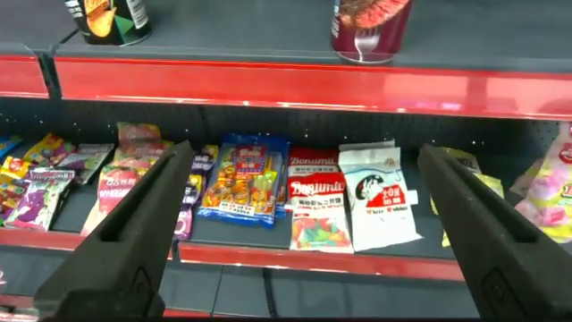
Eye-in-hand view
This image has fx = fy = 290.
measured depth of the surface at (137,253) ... 7.9 cm
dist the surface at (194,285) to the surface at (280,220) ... 48.1 cm
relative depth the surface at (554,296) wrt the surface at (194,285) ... -84.8 cm
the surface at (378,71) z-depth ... 25.8 cm
